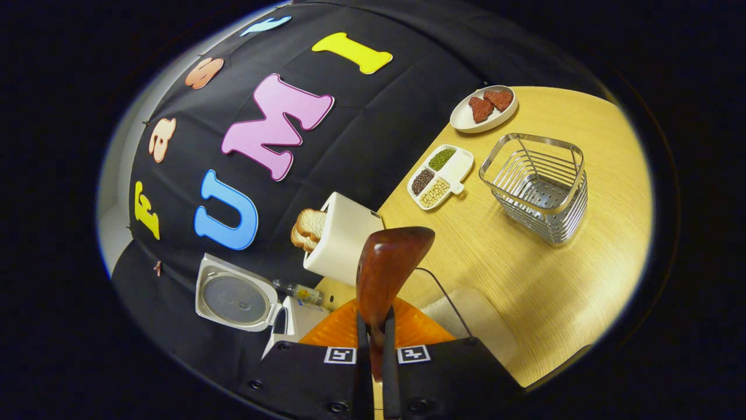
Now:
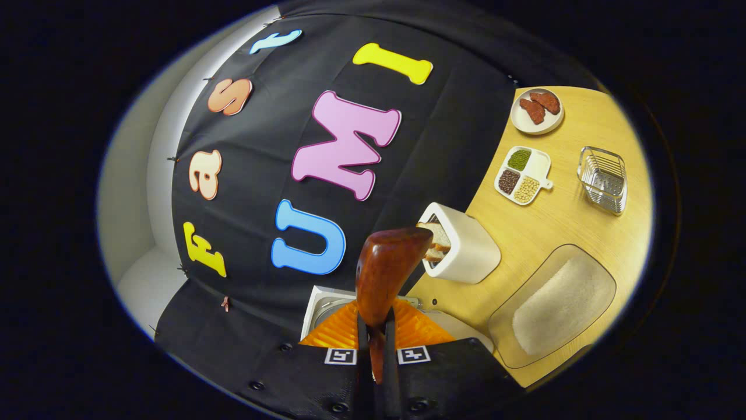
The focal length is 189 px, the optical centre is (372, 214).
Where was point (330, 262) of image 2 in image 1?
[243, 238]
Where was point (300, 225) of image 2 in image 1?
[220, 196]
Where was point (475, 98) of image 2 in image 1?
[426, 94]
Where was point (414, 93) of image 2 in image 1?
[359, 82]
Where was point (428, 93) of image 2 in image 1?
[373, 83]
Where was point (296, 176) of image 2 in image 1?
[224, 149]
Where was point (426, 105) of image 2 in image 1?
[366, 95]
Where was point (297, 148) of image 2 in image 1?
[231, 123]
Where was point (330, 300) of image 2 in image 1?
[215, 270]
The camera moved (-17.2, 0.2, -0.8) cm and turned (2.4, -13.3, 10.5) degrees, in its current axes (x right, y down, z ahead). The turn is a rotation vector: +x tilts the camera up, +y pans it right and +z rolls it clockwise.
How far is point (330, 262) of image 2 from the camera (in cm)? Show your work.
Match in image 1: (243, 238)
Lens distortion: too large to triangulate
Depth ≈ 73.2 cm
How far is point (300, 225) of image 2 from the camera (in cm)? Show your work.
Match in image 1: (220, 196)
Lens distortion: too large to triangulate
Depth ≈ 67.7 cm
